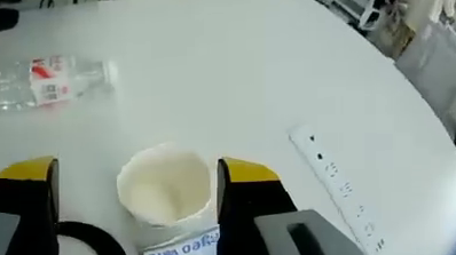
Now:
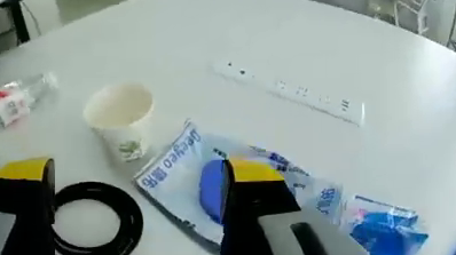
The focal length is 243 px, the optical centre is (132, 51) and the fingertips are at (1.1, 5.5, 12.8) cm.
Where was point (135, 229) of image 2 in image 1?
out of view
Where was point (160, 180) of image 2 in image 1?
out of view
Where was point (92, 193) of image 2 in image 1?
[88, 236]
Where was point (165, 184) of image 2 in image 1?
out of view
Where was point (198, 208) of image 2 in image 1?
out of view
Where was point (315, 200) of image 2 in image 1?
out of view
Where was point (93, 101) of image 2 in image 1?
[139, 156]
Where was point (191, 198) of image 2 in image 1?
out of view
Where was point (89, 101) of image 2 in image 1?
[137, 152]
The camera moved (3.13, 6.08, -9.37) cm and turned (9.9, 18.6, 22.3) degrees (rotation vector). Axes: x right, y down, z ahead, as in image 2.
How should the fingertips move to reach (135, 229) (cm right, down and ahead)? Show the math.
Same point in image 1: out of view, so can't triangulate
Estimated depth ≈ 18.1 cm
Right of the camera ≈ 0.3 cm
Down from the camera ≈ 16.6 cm
From the fingertips = (right, down, depth) − fingertips = (0.3, 16.6, 18.1) − (1.1, 5.5, 12.8) = (-0.8, 11.1, 5.3) cm
Between the fingers? no
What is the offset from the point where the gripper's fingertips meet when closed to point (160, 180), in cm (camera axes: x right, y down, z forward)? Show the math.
Same point in image 1: out of view, so can't triangulate
Estimated depth ≈ 23.0 cm
Right of the camera ≈ 3.0 cm
Down from the camera ≈ 13.6 cm
From the fingertips = (right, down, depth) − fingertips = (3.0, 13.6, 23.0) − (1.1, 5.5, 12.8) = (1.9, 8.1, 10.2) cm
Between the fingers? no
